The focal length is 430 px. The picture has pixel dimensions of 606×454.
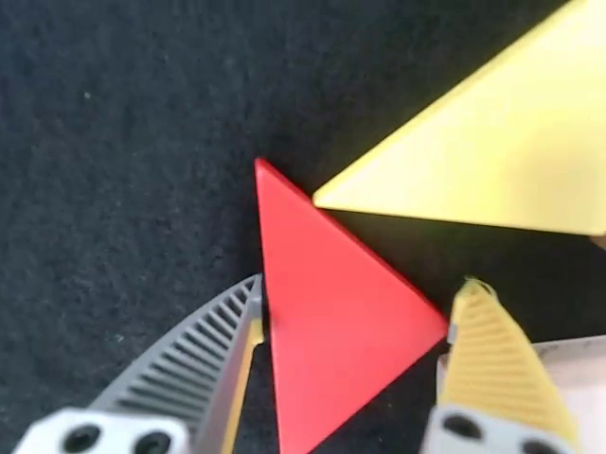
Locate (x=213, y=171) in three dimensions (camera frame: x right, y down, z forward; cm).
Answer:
(-1.9, -1.2, 10.2)

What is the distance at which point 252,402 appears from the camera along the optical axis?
131 mm

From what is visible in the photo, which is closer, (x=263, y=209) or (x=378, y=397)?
(x=263, y=209)

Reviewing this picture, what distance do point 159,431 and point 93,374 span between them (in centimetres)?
6.8

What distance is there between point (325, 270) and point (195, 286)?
0.04 meters

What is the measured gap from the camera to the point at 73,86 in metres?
0.09

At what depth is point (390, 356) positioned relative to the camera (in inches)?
4.33

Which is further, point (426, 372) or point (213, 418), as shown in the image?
point (426, 372)

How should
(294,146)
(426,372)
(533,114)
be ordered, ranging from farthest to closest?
(426,372)
(294,146)
(533,114)

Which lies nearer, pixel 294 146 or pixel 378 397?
pixel 294 146

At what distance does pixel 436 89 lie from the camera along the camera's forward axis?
9.3 cm

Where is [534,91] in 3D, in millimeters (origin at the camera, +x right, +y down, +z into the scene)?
(43, -23, 76)

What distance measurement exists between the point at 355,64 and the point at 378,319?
0.06 meters

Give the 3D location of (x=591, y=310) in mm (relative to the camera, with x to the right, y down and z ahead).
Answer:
(79, 23, 114)

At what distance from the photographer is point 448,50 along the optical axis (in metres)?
0.09

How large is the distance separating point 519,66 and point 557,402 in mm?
59

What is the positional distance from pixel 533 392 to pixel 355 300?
41 millimetres

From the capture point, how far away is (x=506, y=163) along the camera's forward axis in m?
0.08

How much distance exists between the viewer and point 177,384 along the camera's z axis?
0.08 m

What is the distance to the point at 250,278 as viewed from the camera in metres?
0.11

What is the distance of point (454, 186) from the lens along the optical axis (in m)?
0.09

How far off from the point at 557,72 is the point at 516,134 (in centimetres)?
1.2

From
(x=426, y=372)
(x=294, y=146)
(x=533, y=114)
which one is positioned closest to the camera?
(x=533, y=114)
